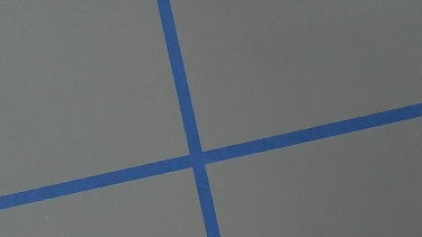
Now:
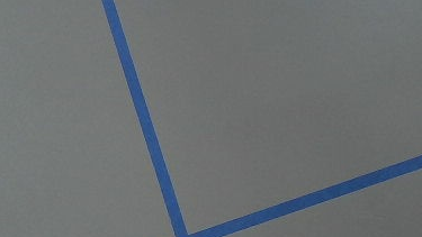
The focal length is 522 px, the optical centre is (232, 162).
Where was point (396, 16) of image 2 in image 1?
out of view
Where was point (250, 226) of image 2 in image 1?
[267, 149]
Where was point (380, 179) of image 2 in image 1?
[409, 115]
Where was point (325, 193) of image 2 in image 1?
[349, 124]
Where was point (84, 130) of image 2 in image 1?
[104, 30]
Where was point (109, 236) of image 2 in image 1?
[121, 144]
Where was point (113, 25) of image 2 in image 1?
out of view
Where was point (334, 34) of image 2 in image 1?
out of view
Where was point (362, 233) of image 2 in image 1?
[382, 169]
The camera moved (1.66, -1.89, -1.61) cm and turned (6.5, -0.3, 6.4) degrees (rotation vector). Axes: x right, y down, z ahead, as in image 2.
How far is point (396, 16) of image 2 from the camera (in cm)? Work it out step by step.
Match in image 1: out of view, so can't triangulate
Estimated depth ≈ 44.0 cm
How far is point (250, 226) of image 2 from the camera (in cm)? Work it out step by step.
Match in image 1: (267, 149)
Lens distortion: small
Corrected for the turn = (267, 149) rotated by (-6.5, 0.3, -6.4) degrees = (272, 204)
Disparity in x = 272 − 250 = 22 px
Pixels from centre = 272 − 232 = 40 px
Depth = (focal length × move right − pixels from centre × move ahead) / disparity = (522 × 1.66 − 40 × (-1.61)) / 22 = (866.52 − (-64.4)) / 22 = 930.92 / 22 = 42.3 cm
